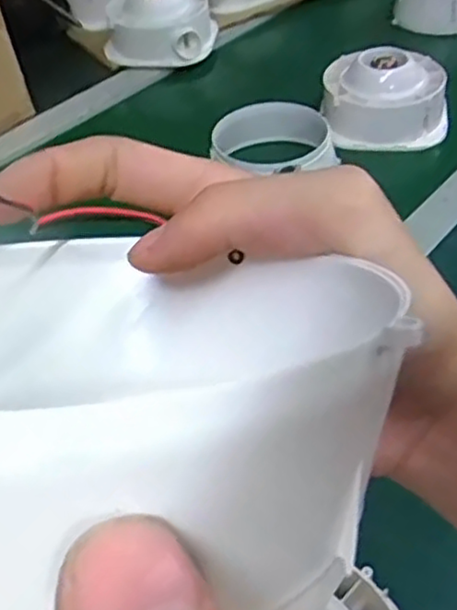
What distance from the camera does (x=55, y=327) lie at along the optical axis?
0.202 meters

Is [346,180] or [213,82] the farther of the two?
[213,82]

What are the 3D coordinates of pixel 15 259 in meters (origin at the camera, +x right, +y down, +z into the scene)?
(-0.058, -0.013, 0.197)

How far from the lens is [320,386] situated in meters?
0.094

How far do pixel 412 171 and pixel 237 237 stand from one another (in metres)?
0.616

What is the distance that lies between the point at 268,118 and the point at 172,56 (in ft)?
0.761

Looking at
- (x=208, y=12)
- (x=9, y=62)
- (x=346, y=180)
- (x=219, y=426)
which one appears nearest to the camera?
(x=219, y=426)

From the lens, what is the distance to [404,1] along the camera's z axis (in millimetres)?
859

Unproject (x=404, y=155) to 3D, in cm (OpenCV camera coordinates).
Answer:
(18.5, -15.8, 71.4)

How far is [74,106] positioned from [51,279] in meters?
0.634

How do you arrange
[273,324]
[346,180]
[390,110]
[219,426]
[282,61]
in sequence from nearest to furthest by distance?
[219,426], [346,180], [273,324], [390,110], [282,61]

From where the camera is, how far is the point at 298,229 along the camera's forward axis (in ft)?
0.562

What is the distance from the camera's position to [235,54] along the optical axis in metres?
0.936

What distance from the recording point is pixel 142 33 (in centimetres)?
82.7

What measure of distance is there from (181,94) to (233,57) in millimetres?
113

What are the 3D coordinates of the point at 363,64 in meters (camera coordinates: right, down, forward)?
(0.141, -0.252, 0.705)

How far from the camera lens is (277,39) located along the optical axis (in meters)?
1.007

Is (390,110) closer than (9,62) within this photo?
Yes

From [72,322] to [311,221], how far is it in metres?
0.078

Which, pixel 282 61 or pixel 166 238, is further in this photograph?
pixel 282 61

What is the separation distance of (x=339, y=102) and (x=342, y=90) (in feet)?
0.056

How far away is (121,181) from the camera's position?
206mm

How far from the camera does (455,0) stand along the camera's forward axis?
0.821 metres
